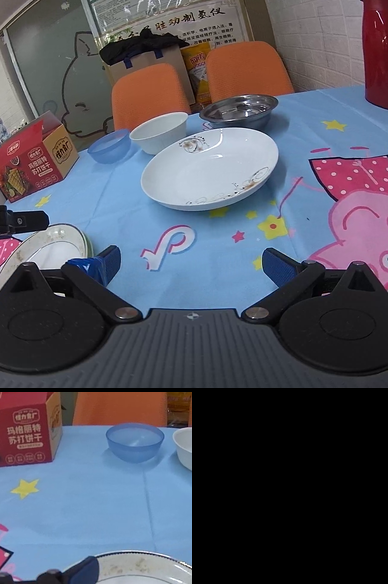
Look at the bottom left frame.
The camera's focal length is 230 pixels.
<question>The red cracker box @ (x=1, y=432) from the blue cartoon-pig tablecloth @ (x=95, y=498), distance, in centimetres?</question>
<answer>20.8 cm</answer>
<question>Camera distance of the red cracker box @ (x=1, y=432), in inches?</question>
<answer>14.9 in</answer>
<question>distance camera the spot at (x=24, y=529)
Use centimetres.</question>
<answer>29.0 cm</answer>
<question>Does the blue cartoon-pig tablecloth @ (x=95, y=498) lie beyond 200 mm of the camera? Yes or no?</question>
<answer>Yes</answer>
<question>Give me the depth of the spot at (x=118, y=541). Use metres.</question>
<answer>0.263 m</answer>
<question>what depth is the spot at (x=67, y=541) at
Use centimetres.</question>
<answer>26.9 cm</answer>
